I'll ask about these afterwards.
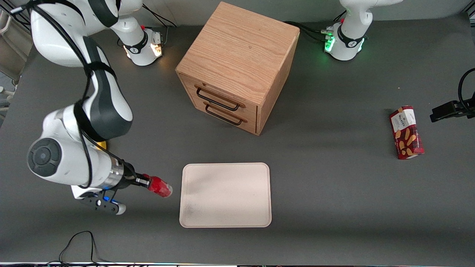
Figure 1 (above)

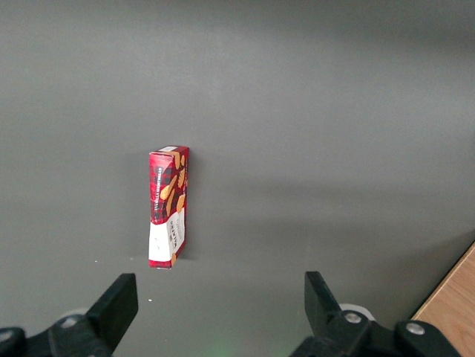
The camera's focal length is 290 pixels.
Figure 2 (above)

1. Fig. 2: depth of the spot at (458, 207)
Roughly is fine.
approx. 56 centimetres
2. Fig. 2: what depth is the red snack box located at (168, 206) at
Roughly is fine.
approx. 47 centimetres
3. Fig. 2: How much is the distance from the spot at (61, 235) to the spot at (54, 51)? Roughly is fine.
approx. 35 centimetres
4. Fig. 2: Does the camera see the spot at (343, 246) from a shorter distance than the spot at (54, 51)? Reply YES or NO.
NO
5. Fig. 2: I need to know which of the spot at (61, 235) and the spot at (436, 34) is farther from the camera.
the spot at (61, 235)
